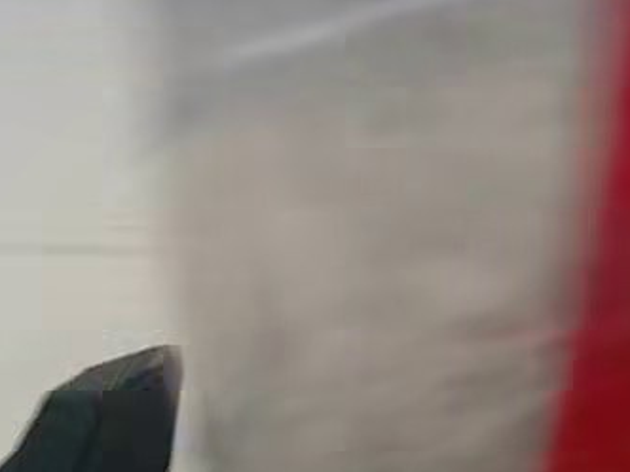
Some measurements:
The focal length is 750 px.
The range from the camera to the spot at x=166, y=423 is 78 mm.
The range from the camera to the spot at x=88, y=471 is 81 mm.
The range from the camera to the spot at x=114, y=427 is 70 mm.
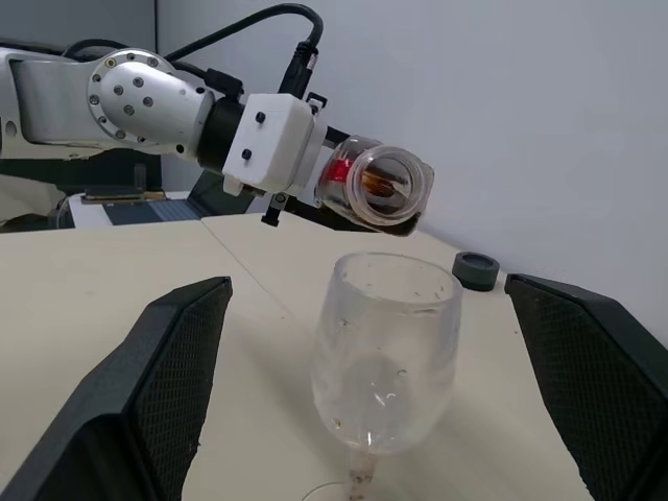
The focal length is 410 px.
The range from the camera to the spot at x=73, y=74 is 248 mm.
The range from the camera to the spot at x=633, y=447 is 62 mm.
The range from the camera to the spot at x=166, y=130 is 260 mm.
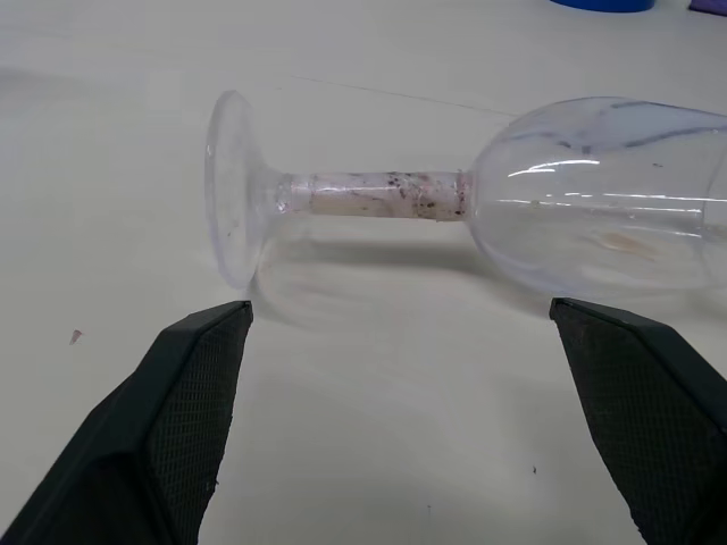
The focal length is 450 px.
The range from the camera to the spot at x=407, y=491 is 123 mm.
The range from the camera to the spot at x=362, y=284 is 186 mm.
The range from the camera to the spot at x=319, y=360 is 157 mm.
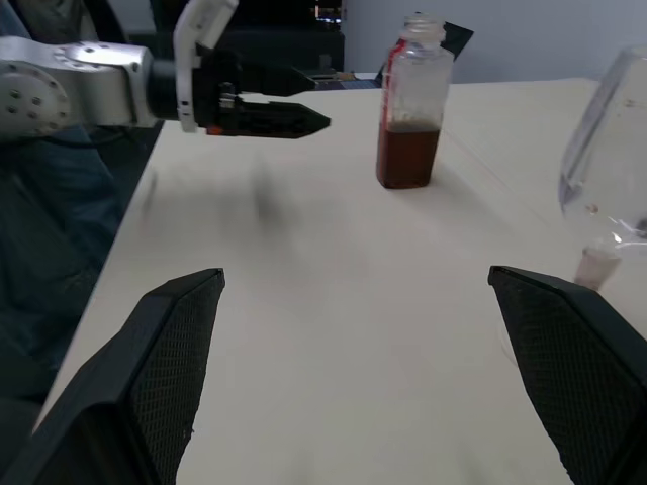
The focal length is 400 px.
The range from the camera to the spot at x=605, y=438 is 63 mm.
The range from the camera to the spot at x=74, y=102 is 312 mm.
The range from the camera to the spot at x=208, y=222 is 377 mm.
